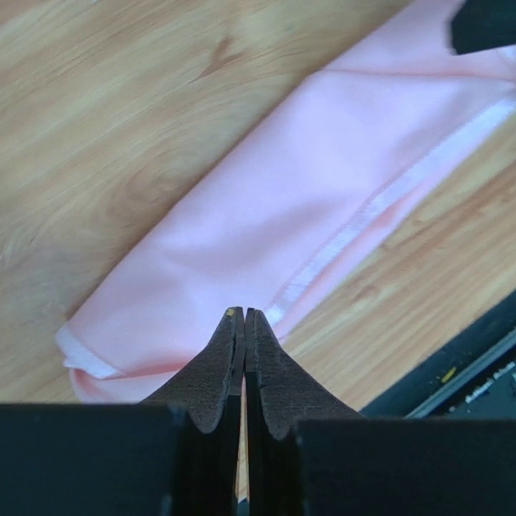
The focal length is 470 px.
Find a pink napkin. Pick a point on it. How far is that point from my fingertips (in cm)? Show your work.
Where the fingertips would meet: pixel (245, 322), depth ~ 14.9 cm
Pink napkin: pixel (315, 187), depth ~ 22.5 cm
Forward = object depth - fingertip depth = 22.5 - 14.9 = 7.6 cm
Right of the fingertips ~ 3.4 cm
Down from the fingertips ~ -5.5 cm
Straight-line distance = sqrt(forward**2 + right**2 + down**2) = sqrt(7.6**2 + 3.4**2 + (-5.5)**2) = 10.0 cm
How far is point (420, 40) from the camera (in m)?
0.22
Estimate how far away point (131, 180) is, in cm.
21.9
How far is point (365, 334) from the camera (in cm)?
26.3
